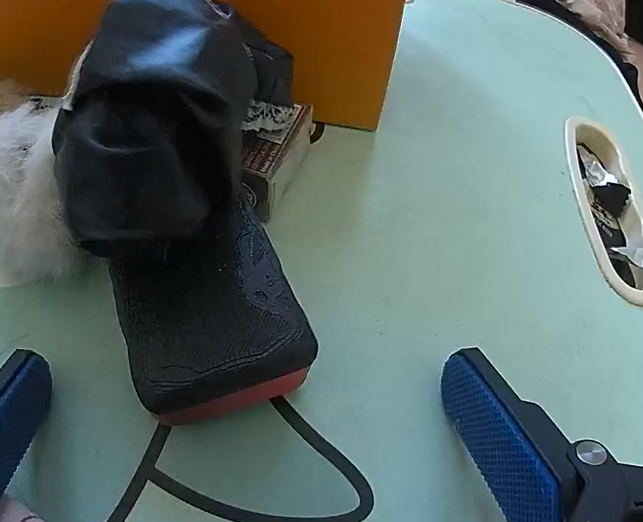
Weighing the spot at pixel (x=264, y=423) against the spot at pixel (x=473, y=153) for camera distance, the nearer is the spot at pixel (x=264, y=423).
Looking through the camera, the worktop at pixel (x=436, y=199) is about 15.8cm away.
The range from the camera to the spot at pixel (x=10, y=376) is 8.4cm.
